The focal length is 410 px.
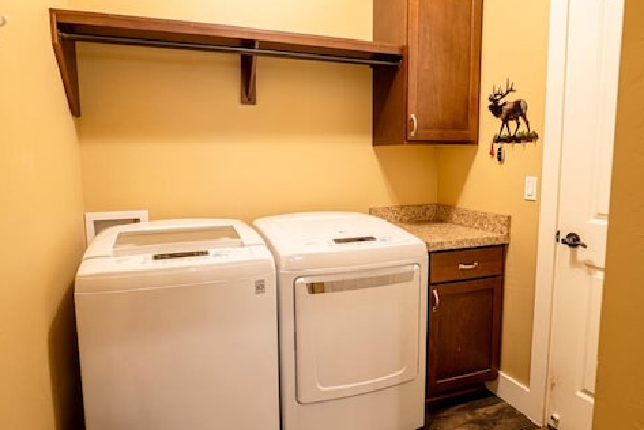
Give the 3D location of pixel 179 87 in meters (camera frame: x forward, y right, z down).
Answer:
(2.08, -0.73, -0.65)

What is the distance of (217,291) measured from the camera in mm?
1506

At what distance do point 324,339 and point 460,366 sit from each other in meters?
0.91

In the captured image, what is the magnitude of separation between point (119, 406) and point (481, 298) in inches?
68.3

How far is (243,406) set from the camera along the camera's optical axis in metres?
1.59

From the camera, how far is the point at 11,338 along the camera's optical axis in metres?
1.08

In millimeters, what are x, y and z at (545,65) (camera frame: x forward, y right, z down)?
(1881, 1043, -696)

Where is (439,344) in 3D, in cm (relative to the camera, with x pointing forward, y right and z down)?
(208, 60, 66)

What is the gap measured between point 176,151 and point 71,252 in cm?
68

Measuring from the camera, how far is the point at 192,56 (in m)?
2.09

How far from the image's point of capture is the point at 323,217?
7.14 feet

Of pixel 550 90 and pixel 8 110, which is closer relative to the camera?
pixel 8 110

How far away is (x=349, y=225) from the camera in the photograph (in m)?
2.03

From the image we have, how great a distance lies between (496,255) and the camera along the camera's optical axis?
7.10ft

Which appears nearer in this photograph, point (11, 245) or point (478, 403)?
point (11, 245)

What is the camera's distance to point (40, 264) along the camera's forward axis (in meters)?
1.34

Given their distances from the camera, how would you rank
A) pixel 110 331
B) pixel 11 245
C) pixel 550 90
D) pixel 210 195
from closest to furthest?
1. pixel 11 245
2. pixel 110 331
3. pixel 550 90
4. pixel 210 195

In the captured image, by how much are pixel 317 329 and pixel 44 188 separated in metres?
1.13

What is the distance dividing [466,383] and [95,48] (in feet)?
8.23

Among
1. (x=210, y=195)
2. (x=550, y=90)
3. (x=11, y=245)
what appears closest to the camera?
(x=11, y=245)

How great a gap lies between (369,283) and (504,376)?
111 cm

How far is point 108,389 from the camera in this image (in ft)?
4.68

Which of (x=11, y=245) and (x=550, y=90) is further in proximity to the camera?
(x=550, y=90)
